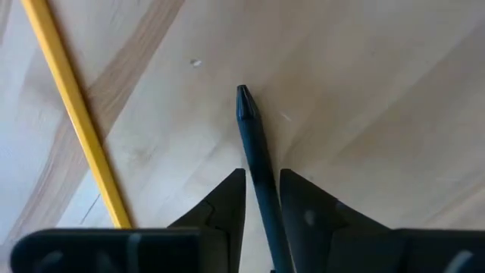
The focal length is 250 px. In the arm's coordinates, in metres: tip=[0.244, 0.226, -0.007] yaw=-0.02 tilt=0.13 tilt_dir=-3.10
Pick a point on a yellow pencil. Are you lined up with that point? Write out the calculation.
Yellow pencil: pixel (76, 114)
Spot straight below the gripper: (266, 181)
Offset right in the picture ≈ -0.086 m
Offset up in the picture ≈ 0.028 m
Picture right, in the arm's axes = (cos(yaw), sin(yaw)) = (cos(-0.02), sin(-0.02)) = (1.000, -0.020)
Picture up, in the arm's axes = (-sin(yaw), cos(yaw)) = (0.020, 1.000)
Move = offset right × picture right + offset up × picture up = -0.086 × (1.000, -0.020) + 0.028 × (0.020, 1.000) = (-0.085, 0.030) m
Goal = tip + move = (0.244, 0.226) + (-0.085, 0.030) = (0.159, 0.256) m
Distance to move = √((-0.085)² + 0.030²) = 0.090 m
Lined up (within 0.02 m)? 0.090 ≥ 0.02, so no
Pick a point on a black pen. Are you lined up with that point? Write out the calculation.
Black pen: pixel (254, 144)
Spot straight below the gripper: (266, 181)
Offset right in the picture ≈ -0.005 m
Offset up in the picture ≈ 0.019 m
Picture right, in the arm's axes = (cos(yaw), sin(yaw)) = (cos(-0.02), sin(-0.02)) = (1.000, -0.020)
Picture up, in the arm's axes = (-sin(yaw), cos(yaw)) = (0.020, 1.000)
Move = offset right × picture right + offset up × picture up = -0.005 × (1.000, -0.020) + 0.019 × (0.020, 1.000) = (-0.005, 0.019) m
Goal = tip + move = (0.244, 0.226) + (-0.005, 0.019) = (0.239, 0.245) m
Distance to move = √((-0.005)² + 0.019²) = 0.01965 m
Lined up (within 0.02 m)? 0.01965 < 0.02, so yes
